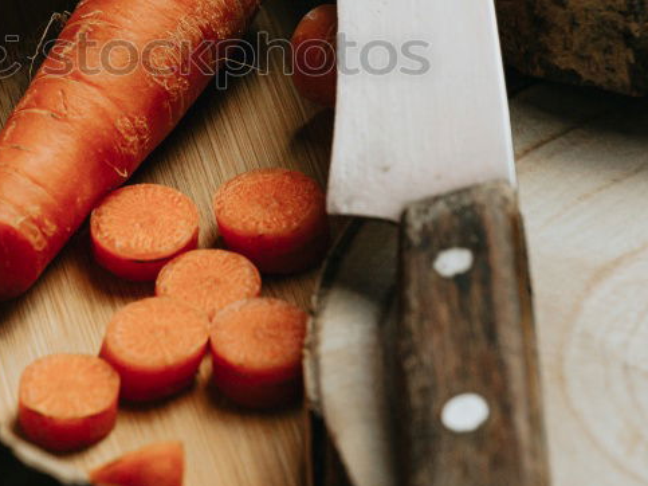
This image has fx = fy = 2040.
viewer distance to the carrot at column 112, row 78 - 51 cm.
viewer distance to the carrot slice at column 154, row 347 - 44 cm.
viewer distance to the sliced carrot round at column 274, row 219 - 47 cm.
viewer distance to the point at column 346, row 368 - 41 cm.
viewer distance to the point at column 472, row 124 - 44 cm.
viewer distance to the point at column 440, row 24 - 46 cm.
